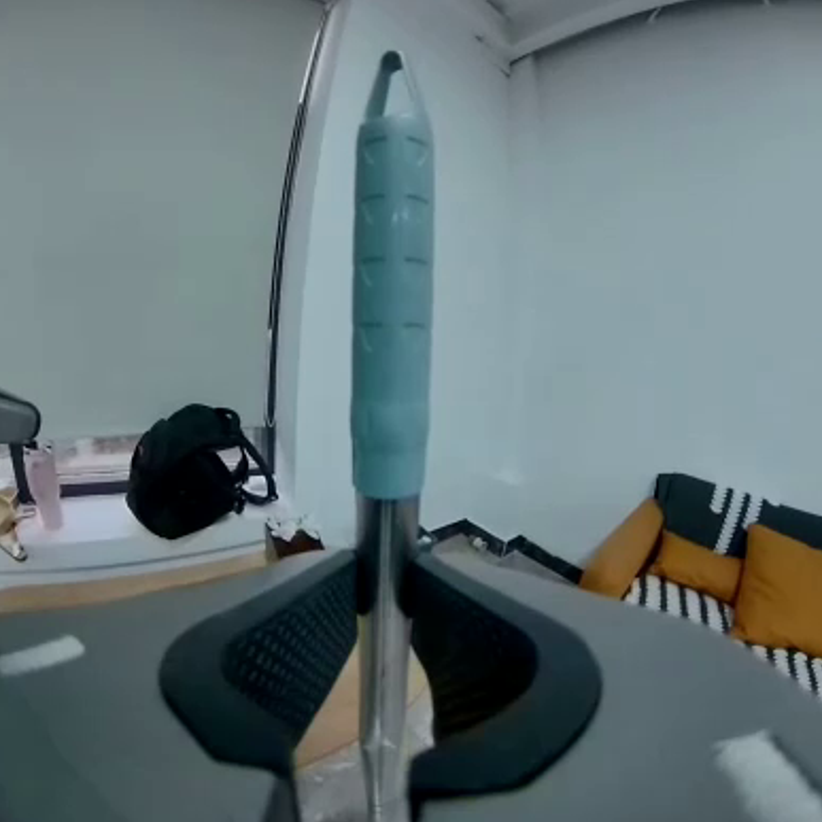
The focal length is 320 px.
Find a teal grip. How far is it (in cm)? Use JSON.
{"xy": [394, 162], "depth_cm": 7.8}
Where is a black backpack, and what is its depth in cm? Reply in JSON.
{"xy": [181, 487], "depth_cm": 79.0}
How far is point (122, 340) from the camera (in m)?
0.847
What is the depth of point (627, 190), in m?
0.988
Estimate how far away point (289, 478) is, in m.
1.081
